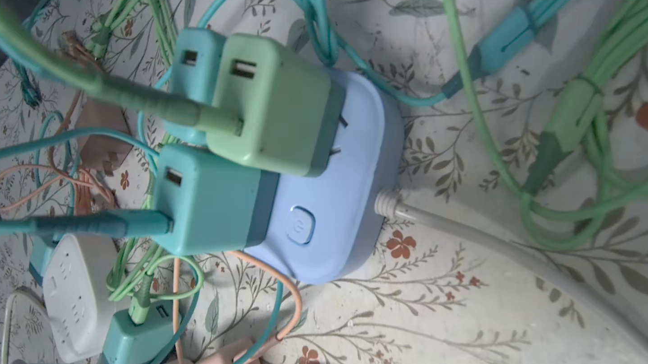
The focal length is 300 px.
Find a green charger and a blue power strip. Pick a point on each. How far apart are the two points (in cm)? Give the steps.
Green charger: pixel (270, 109), depth ≈ 10.1 cm
Blue power strip: pixel (340, 211), depth ≈ 13.8 cm
Difference in the image plane ≈ 3.8 cm
Depth difference = 13.8 − 10.1 = 3.7 cm
Distance = √(difference in the image plane² + depth difference²) = √(3.8² + 3.7²) = 5.3 cm
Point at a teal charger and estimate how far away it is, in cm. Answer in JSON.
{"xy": [209, 197], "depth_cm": 12.2}
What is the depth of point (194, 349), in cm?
23.9
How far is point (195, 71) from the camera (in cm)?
11.1
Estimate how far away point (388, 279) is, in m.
0.159
